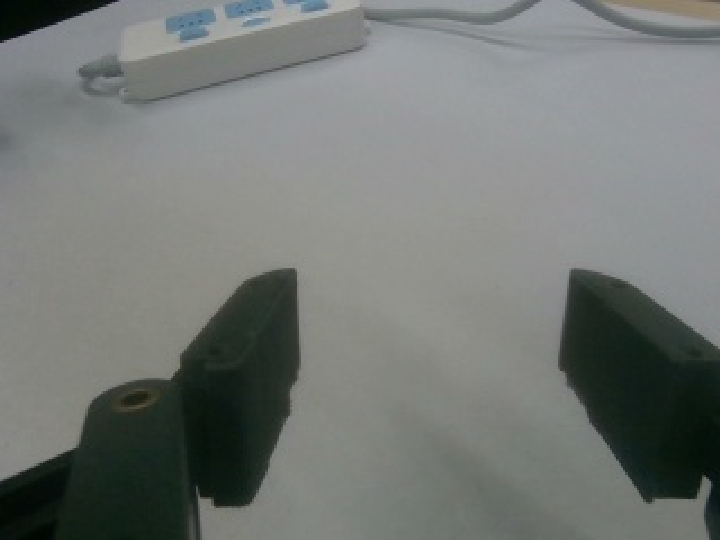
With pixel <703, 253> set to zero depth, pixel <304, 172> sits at 6.7 centimetres.
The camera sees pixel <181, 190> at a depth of 25.8 centimetres.
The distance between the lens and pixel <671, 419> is 6.9 centimetres.
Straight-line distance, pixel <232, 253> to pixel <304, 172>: 6.1 centimetres.
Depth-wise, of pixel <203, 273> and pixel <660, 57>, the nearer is pixel <203, 273>.
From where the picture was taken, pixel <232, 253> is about 22.2 centimetres away.
